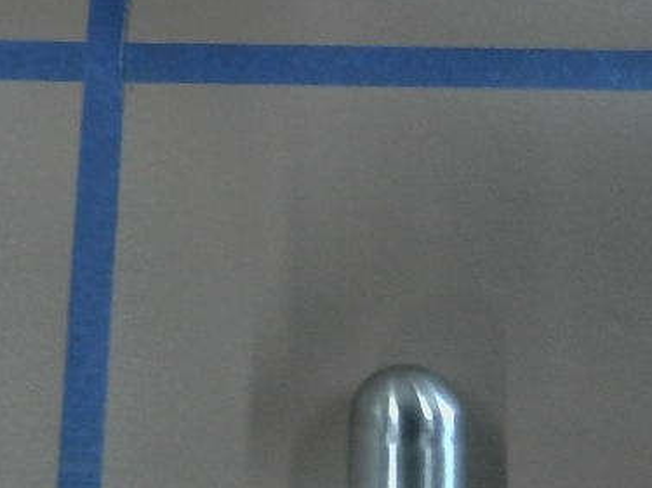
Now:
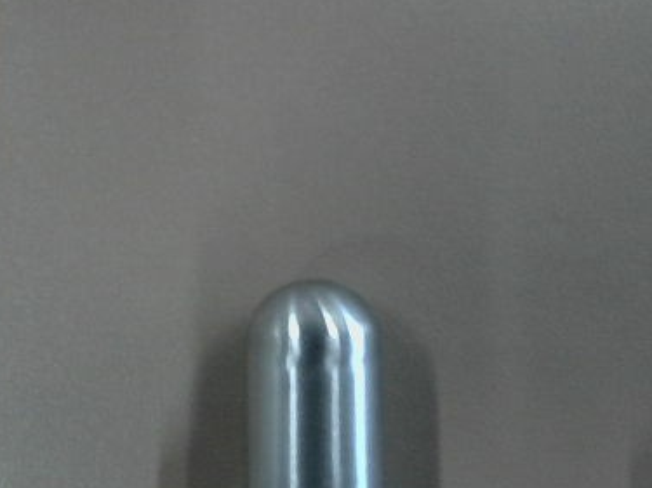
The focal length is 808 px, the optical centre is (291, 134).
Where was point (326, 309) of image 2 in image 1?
[420, 393]
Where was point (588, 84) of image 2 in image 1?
[645, 200]
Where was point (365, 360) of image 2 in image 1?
[455, 439]
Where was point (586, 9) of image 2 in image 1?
[644, 135]
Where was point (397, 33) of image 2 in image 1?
[479, 149]
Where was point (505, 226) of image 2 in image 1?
[570, 322]
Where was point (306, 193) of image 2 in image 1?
[398, 286]
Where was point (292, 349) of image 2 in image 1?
[392, 428]
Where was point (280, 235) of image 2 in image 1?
[374, 322]
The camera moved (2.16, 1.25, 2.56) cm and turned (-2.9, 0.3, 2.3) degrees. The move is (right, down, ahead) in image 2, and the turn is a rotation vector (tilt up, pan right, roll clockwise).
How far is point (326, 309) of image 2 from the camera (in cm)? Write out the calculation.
In image 1: (420, 393)
Lens distortion: small
Without the rotation = (420, 393) rotated by (2.9, -0.3, -2.3) degrees = (423, 343)
Shift in x = 423 - 326 = 97 px
Pixels from centre = 423 - 291 = 132 px
Depth = (focal length × move right - pixels from centre × move ahead) / shift = (808 × 2.16 - 132 × 2.56) / 97 = (1745.28 - 337.92) / 97 = 1407.36 / 97 = 14.5 cm
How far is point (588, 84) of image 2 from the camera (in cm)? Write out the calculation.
In image 1: (645, 200)
Lens distortion: small
Without the rotation = (645, 200) rotated by (2.9, -0.3, -2.3) degrees = (641, 145)
Shift in y = 145 - 84 = 61 px
Pixels from centre = 145 - 134 = 11 px
Depth = (focal length × move down - pixels from centre × move ahead) / shift = (808 × 1.25 - 11 × 2.56) / 61 = (1010 - 28.16) / 61 = 981.84 / 61 = 16.1 cm
